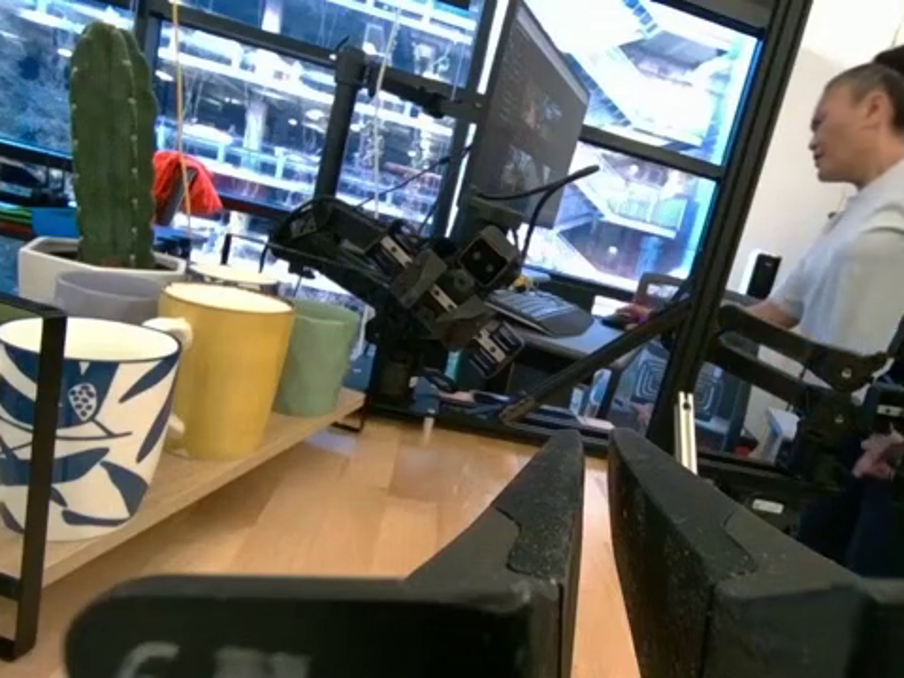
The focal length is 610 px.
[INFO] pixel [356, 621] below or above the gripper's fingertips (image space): below
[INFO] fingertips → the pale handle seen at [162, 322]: 38.0 centimeters
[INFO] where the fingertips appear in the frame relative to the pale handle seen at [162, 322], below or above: below
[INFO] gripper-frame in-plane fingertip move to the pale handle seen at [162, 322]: left by 25.3 centimeters and down by 6.5 centimeters
